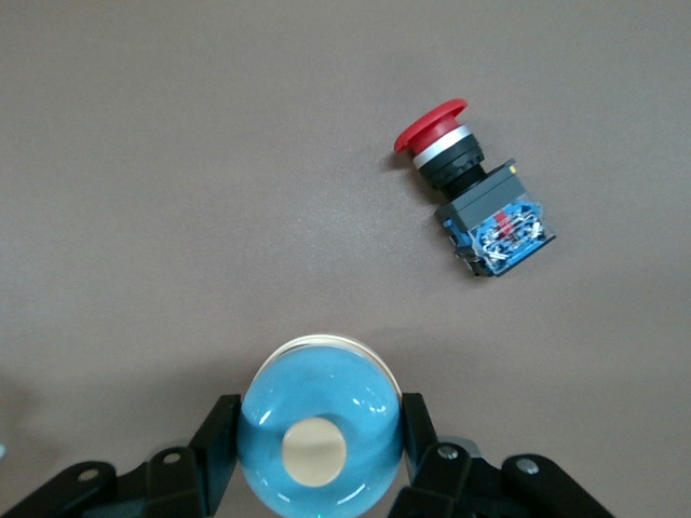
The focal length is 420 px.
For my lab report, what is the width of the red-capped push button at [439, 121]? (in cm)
1.2
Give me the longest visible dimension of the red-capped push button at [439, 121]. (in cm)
3.7
